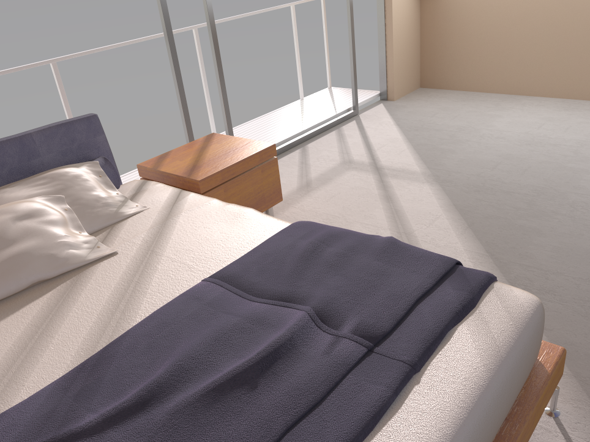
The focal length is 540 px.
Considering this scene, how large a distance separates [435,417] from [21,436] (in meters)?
1.04

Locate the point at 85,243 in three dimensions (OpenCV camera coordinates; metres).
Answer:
(-0.88, 0.09, 2.29)

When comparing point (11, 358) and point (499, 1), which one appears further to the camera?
point (499, 1)

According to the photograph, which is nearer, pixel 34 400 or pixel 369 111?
pixel 34 400

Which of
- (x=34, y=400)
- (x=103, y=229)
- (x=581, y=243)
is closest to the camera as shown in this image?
(x=34, y=400)

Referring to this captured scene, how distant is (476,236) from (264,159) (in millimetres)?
1331

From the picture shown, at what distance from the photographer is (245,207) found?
2.53 metres

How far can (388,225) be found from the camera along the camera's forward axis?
341 cm

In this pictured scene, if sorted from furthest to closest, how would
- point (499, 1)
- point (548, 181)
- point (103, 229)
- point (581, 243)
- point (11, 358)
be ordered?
point (499, 1) > point (548, 181) > point (581, 243) > point (103, 229) > point (11, 358)

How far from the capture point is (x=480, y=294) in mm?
1733

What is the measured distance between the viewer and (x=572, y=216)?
3261 mm

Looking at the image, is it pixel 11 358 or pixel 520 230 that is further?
pixel 520 230

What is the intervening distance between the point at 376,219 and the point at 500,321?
191 centimetres

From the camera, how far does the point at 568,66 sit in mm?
5177

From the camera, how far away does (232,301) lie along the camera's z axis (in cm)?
182

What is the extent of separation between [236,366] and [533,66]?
5.04 m

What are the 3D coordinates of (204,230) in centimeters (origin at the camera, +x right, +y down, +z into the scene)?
(-39, 4, 236)

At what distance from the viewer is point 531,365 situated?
1.68 metres

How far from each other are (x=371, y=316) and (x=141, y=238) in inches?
45.9

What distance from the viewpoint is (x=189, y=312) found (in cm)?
179

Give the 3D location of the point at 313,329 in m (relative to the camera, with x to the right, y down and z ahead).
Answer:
(0.05, 0.32, 1.62)

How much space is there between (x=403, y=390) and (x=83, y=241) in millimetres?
1512

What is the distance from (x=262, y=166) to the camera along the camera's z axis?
326cm
